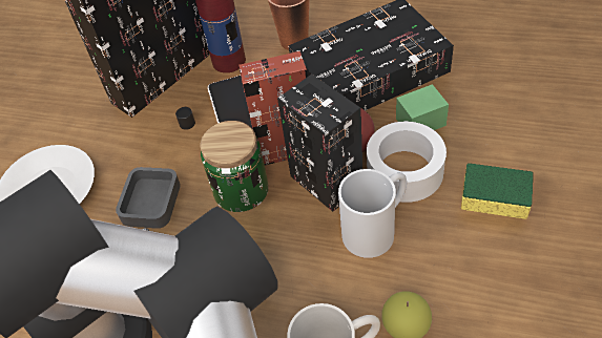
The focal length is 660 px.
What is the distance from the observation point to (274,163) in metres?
1.006

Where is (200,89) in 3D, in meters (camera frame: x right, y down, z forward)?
(-0.172, -0.136, 1.120)

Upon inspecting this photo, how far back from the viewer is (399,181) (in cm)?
88.4

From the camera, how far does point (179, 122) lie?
105.6cm

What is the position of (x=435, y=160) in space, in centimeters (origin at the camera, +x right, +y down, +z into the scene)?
(18.6, -1.3, 92.2)

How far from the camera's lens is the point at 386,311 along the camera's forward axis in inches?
31.30

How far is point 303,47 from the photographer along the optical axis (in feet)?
3.521

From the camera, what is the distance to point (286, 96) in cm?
85.4

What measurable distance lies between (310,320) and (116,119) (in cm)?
52.4

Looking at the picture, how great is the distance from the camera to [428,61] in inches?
41.04

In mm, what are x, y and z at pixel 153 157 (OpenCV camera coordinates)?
(-232, -17, 1035)

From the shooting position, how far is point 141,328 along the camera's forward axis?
81.8 cm

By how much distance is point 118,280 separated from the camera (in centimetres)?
52.8

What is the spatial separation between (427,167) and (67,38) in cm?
74.1
